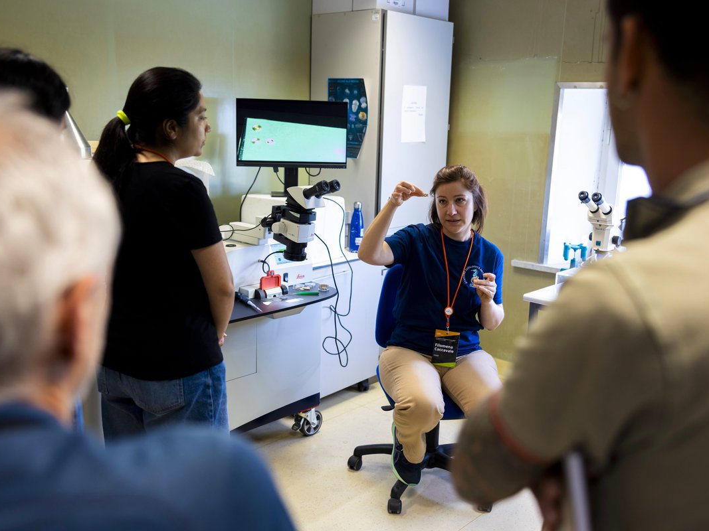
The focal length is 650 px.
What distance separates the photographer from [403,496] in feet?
8.89

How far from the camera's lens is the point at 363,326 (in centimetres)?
357

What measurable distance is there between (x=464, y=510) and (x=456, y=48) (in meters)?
2.79

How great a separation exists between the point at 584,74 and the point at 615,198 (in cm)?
71

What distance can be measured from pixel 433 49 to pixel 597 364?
3.50 m

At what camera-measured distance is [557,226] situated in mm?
3915

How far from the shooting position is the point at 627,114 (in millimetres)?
687

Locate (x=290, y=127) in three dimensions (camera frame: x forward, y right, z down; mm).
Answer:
(3272, -319, -691)

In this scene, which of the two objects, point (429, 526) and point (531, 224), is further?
point (531, 224)

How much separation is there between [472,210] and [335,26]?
166 centimetres

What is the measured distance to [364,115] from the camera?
3642mm

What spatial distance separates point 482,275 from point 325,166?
3.76 feet

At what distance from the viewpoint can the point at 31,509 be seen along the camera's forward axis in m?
0.46

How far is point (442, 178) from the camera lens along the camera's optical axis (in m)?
2.64

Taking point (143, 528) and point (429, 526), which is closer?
point (143, 528)

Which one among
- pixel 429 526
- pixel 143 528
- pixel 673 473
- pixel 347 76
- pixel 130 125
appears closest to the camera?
pixel 143 528

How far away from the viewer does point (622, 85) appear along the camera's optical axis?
0.67 meters

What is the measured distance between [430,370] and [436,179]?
2.53 feet

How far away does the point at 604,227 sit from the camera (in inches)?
115

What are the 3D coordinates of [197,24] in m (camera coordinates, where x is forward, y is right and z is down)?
(3.32, -0.80, -1.22)

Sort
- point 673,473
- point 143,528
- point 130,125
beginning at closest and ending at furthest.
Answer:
point 143,528, point 673,473, point 130,125

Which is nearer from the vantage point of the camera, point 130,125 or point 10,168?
point 10,168

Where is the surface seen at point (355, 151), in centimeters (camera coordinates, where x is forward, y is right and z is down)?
(372, 0, -65)
